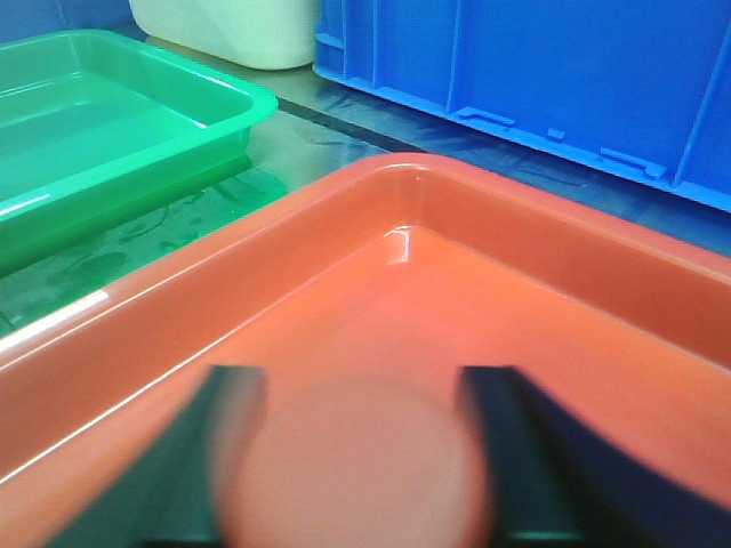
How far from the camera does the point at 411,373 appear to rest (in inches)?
7.81

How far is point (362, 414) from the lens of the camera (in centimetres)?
9.0

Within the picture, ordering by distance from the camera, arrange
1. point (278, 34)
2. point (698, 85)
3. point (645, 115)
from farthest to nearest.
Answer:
point (278, 34)
point (645, 115)
point (698, 85)

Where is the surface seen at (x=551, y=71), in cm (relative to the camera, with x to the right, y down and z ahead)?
(9.8, -9.9, 30.4)

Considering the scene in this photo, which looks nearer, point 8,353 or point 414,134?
point 8,353

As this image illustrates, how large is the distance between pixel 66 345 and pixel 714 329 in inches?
8.29

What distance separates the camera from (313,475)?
0.275 ft

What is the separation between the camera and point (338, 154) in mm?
340

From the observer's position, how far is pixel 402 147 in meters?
0.343

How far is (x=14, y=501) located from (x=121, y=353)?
0.164 feet

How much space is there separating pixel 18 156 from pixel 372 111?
22.1cm

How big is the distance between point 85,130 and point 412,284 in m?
0.257

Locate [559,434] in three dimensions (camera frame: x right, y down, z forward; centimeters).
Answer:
(2.9, 2.7, 8.6)

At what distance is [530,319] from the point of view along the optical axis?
8.63 inches

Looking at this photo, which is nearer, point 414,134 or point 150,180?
point 150,180

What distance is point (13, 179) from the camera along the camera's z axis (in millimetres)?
314

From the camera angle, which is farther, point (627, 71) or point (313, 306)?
point (627, 71)

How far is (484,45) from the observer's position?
324mm

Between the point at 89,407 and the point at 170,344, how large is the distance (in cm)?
3.1

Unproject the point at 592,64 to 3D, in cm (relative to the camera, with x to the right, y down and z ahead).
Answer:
(11.3, -9.7, 28.7)

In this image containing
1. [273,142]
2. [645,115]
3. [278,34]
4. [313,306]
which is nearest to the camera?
[313,306]

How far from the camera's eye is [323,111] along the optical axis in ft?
1.288

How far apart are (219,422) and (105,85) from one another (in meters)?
0.412
